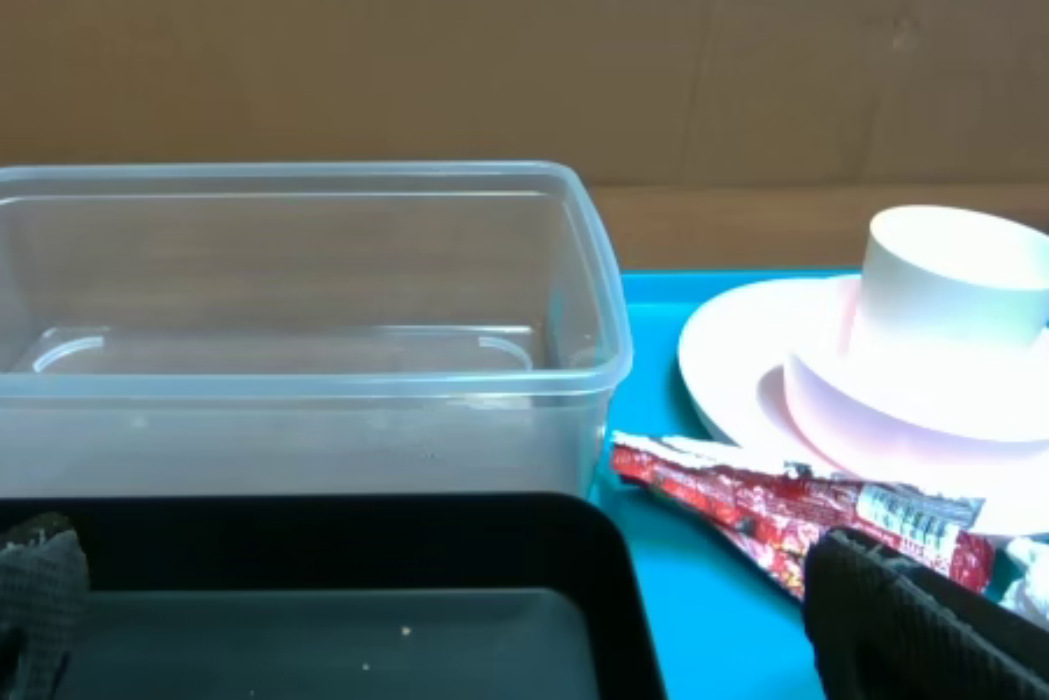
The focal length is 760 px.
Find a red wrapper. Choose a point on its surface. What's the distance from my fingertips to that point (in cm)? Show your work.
Where the fingertips would meet: at (442, 558), depth ≈ 9.5 cm
Red wrapper: at (768, 501), depth ≈ 28.1 cm
Ahead = object depth - fingertip depth = 28.1 - 9.5 = 18.6 cm
Right of the fingertips ≈ 12.0 cm
Down from the fingertips ≈ 4.5 cm
Distance = √(ahead² + right² + down²) = √(18.6² + 12.0² + 4.5²) = 22.6 cm
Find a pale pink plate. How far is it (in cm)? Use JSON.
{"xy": [1047, 489], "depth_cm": 28.6}
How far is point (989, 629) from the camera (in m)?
0.067
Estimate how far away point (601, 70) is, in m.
0.566
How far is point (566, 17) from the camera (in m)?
0.547
